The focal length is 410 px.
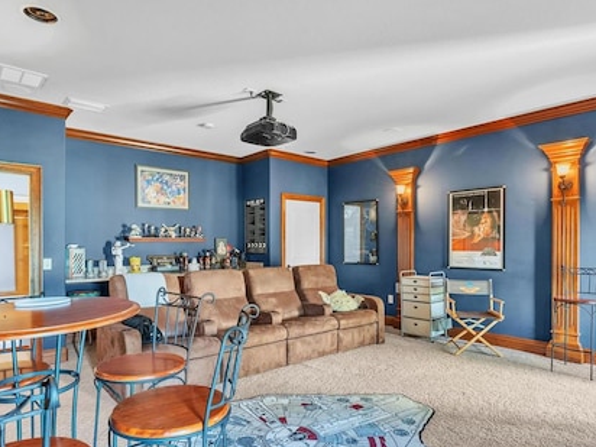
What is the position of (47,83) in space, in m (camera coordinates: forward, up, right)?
(3.56, 1.23, -2.20)

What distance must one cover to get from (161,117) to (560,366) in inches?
193

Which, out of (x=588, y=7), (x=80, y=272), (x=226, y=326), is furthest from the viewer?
(x=80, y=272)

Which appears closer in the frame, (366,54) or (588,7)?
(588,7)

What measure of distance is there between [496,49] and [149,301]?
3.70 m

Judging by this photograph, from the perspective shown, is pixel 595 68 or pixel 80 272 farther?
pixel 80 272

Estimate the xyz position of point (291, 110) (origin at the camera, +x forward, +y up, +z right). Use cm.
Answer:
(435, 119, -8)

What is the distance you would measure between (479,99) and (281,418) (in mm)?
3442

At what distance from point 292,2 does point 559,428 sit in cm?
320

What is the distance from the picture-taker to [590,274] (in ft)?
13.6

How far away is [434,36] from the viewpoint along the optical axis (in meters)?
2.85

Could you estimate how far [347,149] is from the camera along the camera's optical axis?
6.30 meters

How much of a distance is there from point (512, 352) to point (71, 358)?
16.0 feet

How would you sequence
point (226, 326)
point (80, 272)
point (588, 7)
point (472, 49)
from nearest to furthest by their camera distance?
point (588, 7)
point (472, 49)
point (226, 326)
point (80, 272)

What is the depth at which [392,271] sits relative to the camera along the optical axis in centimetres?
609

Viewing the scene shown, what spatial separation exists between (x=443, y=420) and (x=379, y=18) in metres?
2.72

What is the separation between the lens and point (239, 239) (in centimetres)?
677

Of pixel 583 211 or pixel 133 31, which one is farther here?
pixel 583 211

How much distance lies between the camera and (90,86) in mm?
3643

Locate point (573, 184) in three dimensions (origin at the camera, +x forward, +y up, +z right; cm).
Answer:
(427, 39, 281)

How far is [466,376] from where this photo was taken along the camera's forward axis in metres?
3.76

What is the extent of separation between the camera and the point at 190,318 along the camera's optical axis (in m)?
3.84

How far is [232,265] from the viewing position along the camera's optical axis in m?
6.53
